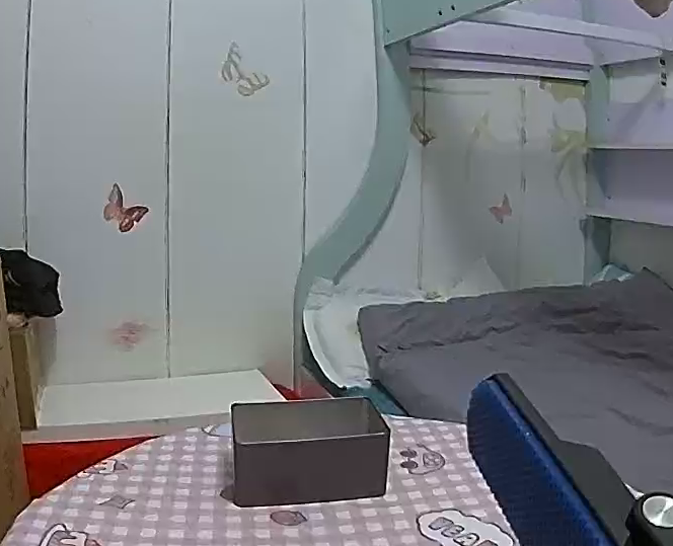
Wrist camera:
Please report the distance between the lens and the spot at (x=79, y=453). [cm] Return JSON.
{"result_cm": 133}

The spot at (x=152, y=328) is how far from the camera in cm? Return JSON.
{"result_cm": 170}

Along the viewing direction, how far away is the spot at (x=273, y=303) in cm? Return JSON.
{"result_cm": 182}

In this photo, does the spot at (x=362, y=18) lie less than 430 cm from the point the shot was taken from? Return JSON.
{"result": true}

Where along the depth axis is the spot at (x=598, y=57), counting from the camera in cm? Return JSON.
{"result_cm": 208}

Where along the depth axis is the spot at (x=506, y=230), counting from the camera in cm? Return JSON.
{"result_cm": 207}

